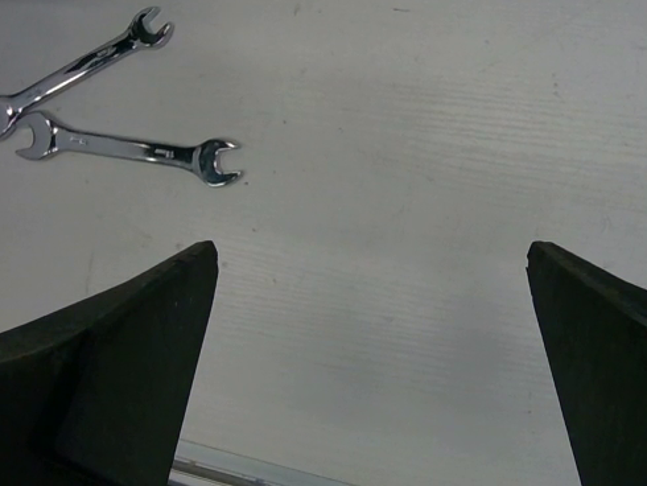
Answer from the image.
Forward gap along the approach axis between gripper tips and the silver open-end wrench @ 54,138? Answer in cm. The silver open-end wrench @ 54,138: 15.7 cm.
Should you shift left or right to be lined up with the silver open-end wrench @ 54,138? Left, judging by the image.
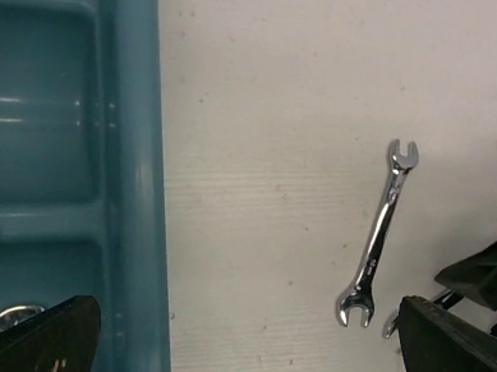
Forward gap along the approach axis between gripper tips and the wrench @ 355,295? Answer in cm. The wrench @ 355,295: 12.4 cm.
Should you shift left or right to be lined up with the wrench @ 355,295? Right, judging by the image.
